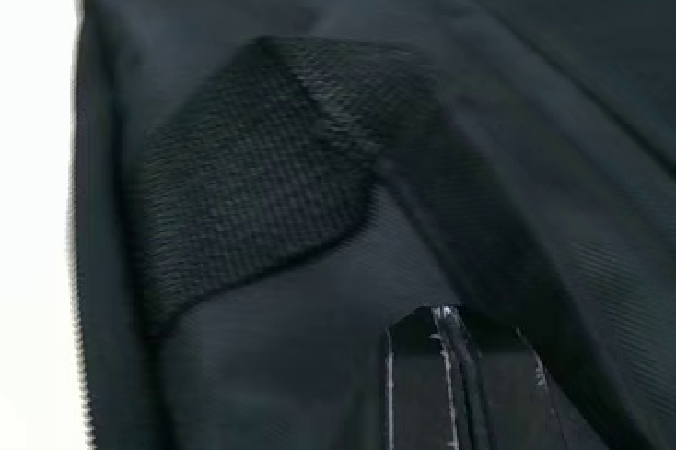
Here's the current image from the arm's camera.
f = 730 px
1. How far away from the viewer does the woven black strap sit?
122 millimeters
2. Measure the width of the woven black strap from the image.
56 millimeters
